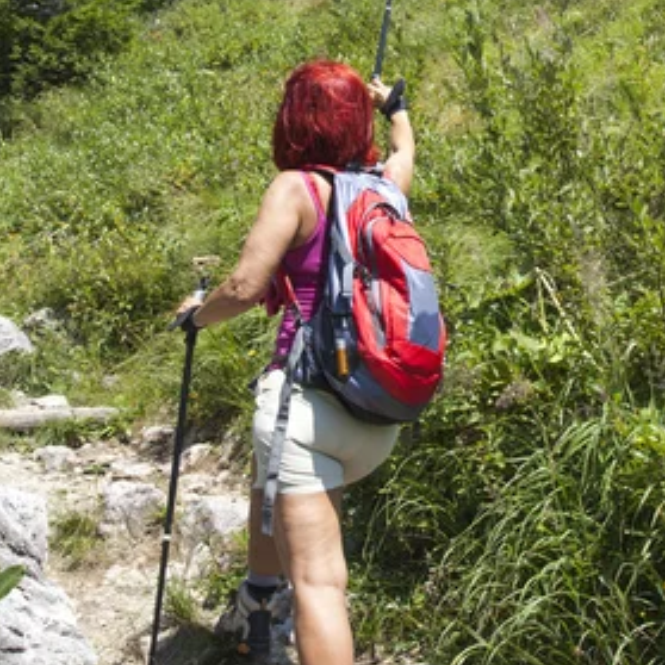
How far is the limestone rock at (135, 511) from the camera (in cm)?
461.3
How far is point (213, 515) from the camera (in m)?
4.39
